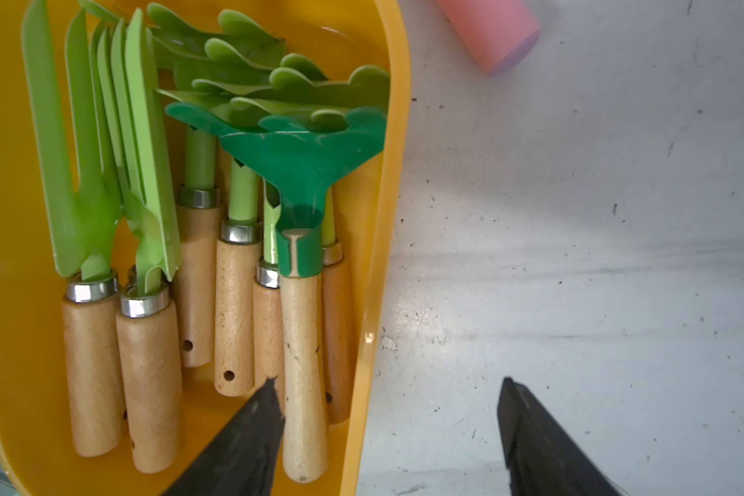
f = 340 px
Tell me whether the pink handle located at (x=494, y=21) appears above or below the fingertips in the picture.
above
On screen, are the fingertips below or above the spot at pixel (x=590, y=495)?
above
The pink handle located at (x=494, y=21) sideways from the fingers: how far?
3.7 cm right
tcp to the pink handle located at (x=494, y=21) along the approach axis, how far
8.3 cm
